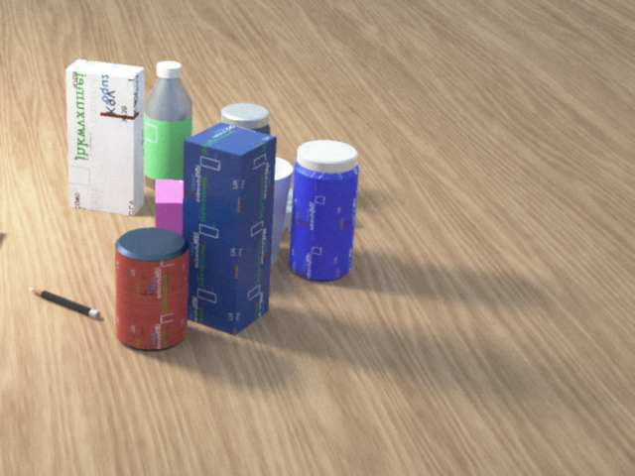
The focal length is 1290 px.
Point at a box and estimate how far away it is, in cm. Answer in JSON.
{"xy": [105, 137], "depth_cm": 158.1}
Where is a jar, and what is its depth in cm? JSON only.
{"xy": [323, 210], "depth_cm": 144.2}
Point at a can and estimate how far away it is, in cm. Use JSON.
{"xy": [151, 289], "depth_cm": 128.8}
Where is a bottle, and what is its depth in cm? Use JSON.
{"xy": [167, 126], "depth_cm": 165.6}
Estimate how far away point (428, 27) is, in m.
2.480
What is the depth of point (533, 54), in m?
2.360
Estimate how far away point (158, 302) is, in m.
1.296
